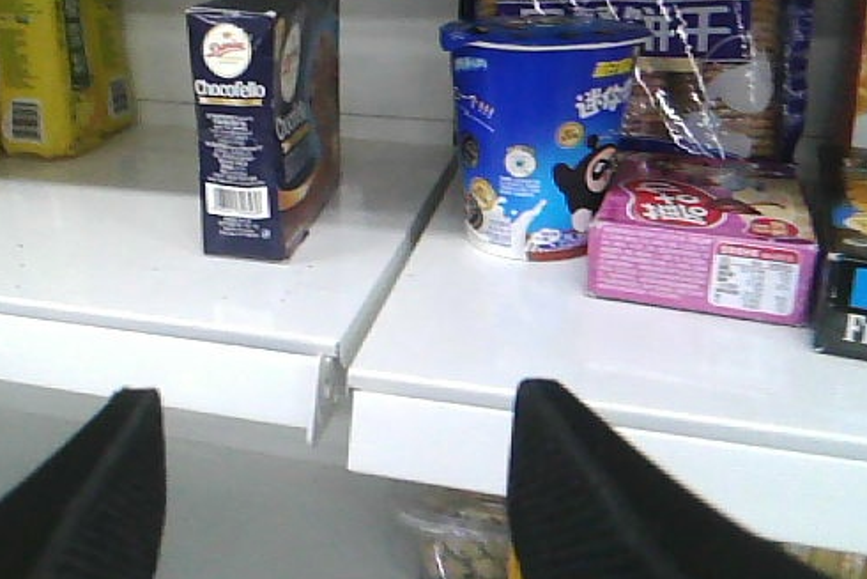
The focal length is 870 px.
Q1. If each object's y is its pixel distance from the top edge of the image, which is nearer zero, the Danisa logo or the barcode?
A1. The Danisa logo

Q2. Which gripper side, left or right, should face the barcode for a sideways push, as the camera sees it?
A2. Left

